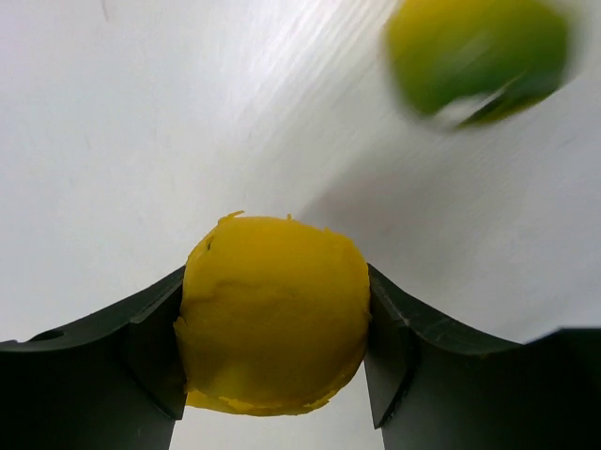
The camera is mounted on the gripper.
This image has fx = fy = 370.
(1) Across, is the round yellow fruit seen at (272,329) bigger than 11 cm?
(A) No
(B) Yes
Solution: A
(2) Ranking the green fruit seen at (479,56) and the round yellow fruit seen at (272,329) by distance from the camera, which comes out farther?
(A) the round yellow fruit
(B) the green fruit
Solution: B
